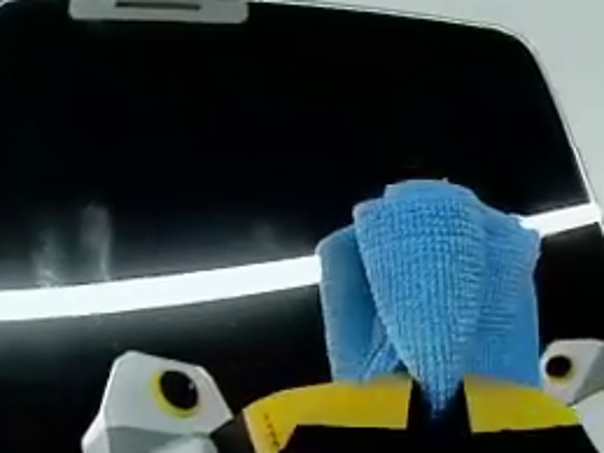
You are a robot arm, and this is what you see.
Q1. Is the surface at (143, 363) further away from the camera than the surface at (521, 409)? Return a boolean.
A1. True

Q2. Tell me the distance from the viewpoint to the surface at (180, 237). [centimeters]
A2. Its depth is about 13.5 cm.

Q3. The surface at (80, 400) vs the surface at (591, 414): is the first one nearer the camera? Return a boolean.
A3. True

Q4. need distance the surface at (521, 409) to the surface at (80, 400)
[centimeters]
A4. I'd say 10.4 cm.

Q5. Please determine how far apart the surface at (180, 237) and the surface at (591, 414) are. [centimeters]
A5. Just about 15.4 cm.

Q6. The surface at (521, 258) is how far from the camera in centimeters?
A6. About 13.5 cm.

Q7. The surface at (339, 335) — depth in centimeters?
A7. The depth is 13.4 cm.

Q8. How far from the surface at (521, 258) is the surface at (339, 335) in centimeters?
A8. It's about 5.8 cm.

